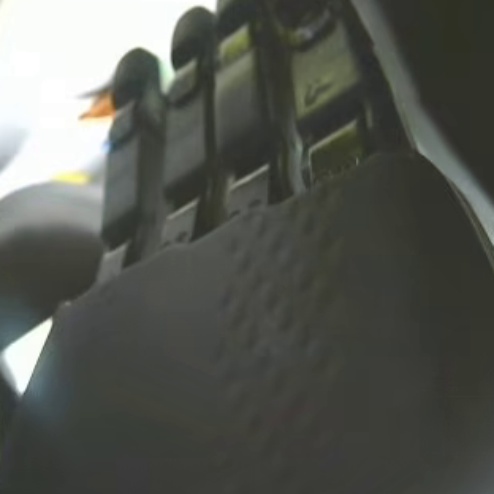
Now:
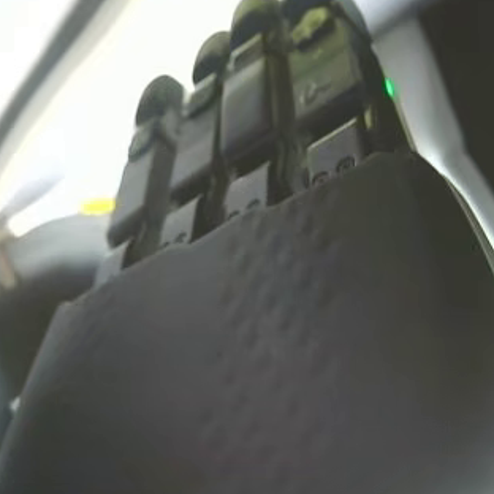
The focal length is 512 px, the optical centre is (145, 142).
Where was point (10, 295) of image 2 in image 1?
out of view
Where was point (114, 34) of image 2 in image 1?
out of view
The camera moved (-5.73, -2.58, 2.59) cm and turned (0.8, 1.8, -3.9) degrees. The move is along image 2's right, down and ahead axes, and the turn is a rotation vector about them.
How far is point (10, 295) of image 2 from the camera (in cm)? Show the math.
Match in image 1: out of view, so can't triangulate
Depth by eye ≈ 43.5 cm
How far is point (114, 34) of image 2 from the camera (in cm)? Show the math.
Match in image 1: out of view, so can't triangulate
Depth by eye ≈ 23.5 cm
